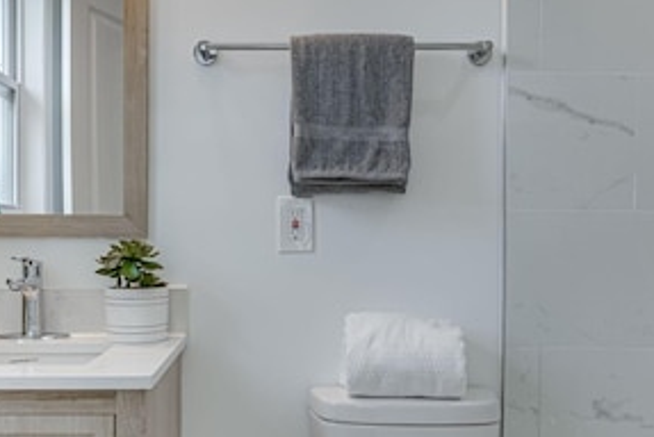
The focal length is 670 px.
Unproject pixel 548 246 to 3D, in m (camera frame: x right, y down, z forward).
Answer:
(0.50, 0.07, 1.56)

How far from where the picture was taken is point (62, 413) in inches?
42.8

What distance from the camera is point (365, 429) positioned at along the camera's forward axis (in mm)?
1355

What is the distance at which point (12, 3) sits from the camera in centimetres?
153

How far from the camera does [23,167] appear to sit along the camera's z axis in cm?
152

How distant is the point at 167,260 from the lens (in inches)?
60.1

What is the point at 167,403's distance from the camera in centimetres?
136

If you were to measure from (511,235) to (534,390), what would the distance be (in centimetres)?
36

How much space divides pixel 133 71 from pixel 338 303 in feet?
2.35

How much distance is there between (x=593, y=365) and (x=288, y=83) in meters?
0.95

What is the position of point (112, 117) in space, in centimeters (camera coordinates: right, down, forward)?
(-50, -23, 152)

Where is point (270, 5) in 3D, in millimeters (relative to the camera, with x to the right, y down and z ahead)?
(-138, -493, 1561)

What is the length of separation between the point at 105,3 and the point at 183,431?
101 cm

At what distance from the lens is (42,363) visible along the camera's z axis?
1421mm

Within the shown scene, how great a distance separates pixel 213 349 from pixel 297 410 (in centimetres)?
24

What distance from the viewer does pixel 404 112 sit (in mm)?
1493

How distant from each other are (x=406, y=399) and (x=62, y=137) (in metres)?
0.97

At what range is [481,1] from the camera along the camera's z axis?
1588mm
